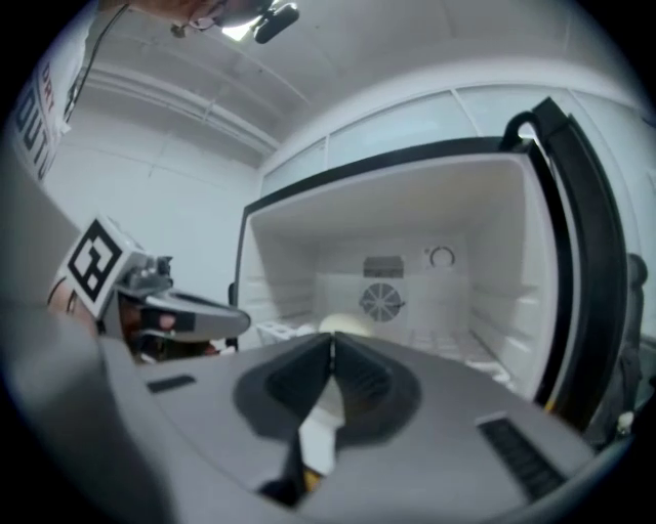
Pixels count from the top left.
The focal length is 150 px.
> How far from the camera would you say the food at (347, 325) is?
The distance between the lens and the food at (347, 325) is 185 millimetres.
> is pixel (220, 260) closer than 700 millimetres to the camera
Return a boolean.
False
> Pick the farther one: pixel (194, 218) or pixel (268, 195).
Between pixel (194, 218) and pixel (268, 195), the object deeper in the scene is pixel (194, 218).
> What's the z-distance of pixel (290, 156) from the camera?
The photo places pixel (290, 156) at a depth of 1516 millimetres.
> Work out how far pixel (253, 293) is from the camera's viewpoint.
By my estimate, pixel (253, 293) is 251 millimetres from the camera.
